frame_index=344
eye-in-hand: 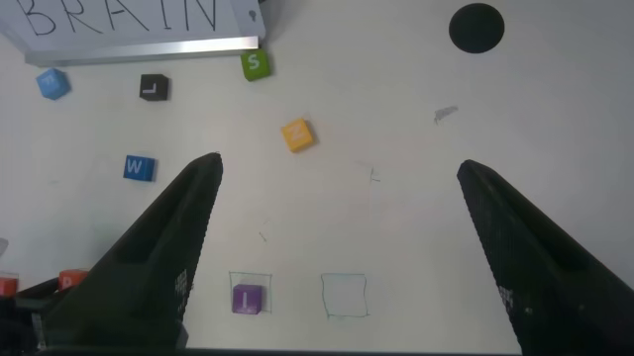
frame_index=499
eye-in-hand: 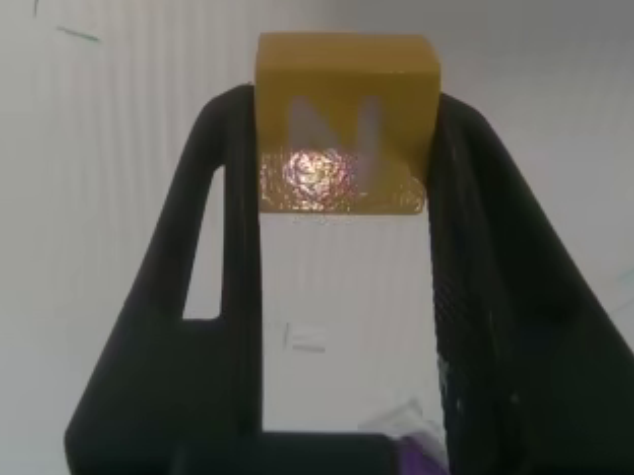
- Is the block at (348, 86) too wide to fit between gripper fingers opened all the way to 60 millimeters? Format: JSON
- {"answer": false}
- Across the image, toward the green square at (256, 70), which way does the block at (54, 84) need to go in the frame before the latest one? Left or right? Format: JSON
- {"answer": "right"}
